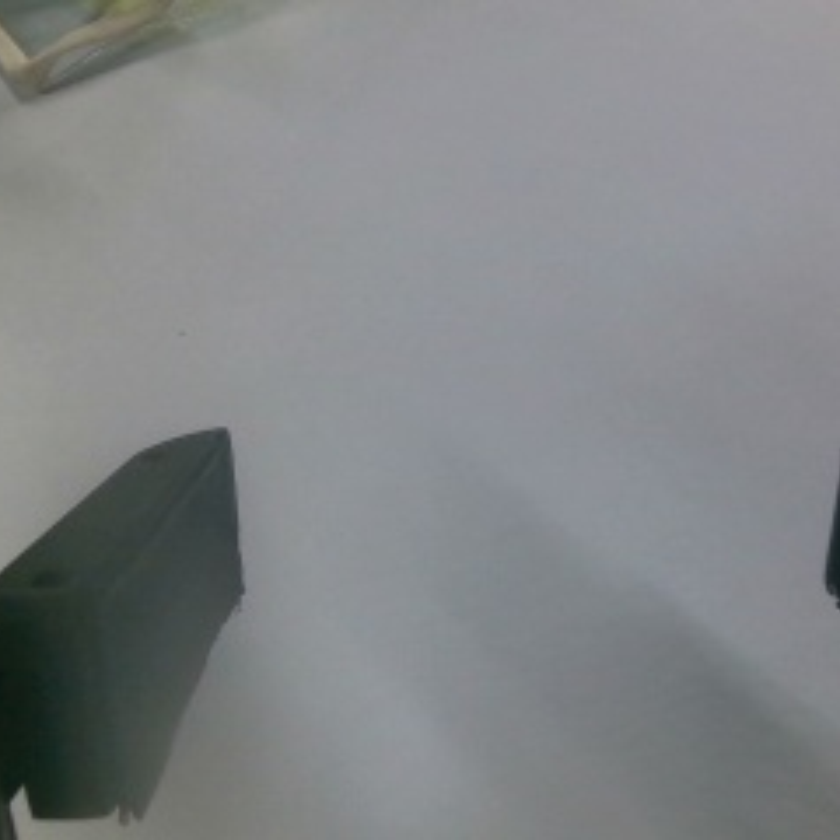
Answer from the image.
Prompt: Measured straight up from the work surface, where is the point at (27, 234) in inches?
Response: ~0.0 inches

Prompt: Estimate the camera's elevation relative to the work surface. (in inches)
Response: ~5.5 inches

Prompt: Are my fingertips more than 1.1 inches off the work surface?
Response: Yes

